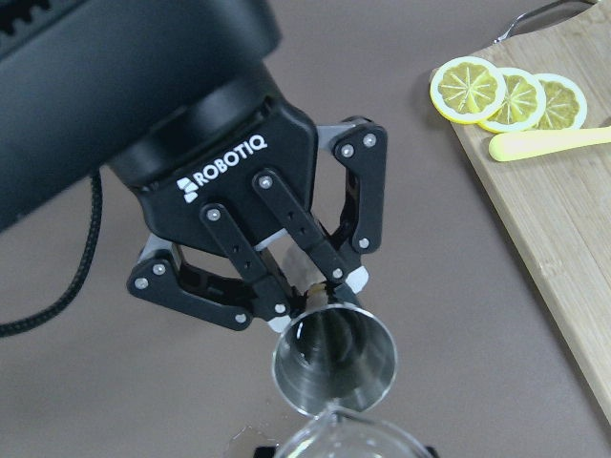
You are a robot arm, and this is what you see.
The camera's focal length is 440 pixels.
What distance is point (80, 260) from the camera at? about 38.0cm
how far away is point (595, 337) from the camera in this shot about 31.9cm
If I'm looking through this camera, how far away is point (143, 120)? about 9.1cm
